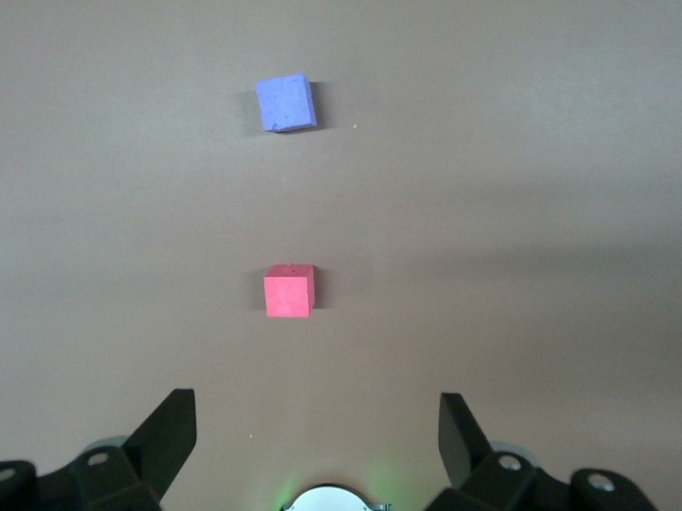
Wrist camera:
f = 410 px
If the screen darkens row by row starting at the bottom, which of the pinkish-red cube at (x=290, y=282) or the purple-blue cube at (x=285, y=96) goes dark first? Return JSON. Answer: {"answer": "the pinkish-red cube"}
Cropping slivers off the image's upper edge, which object is lost sooner, the pinkish-red cube at (x=290, y=282) or the purple-blue cube at (x=285, y=96)? Return JSON. Answer: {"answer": "the purple-blue cube"}
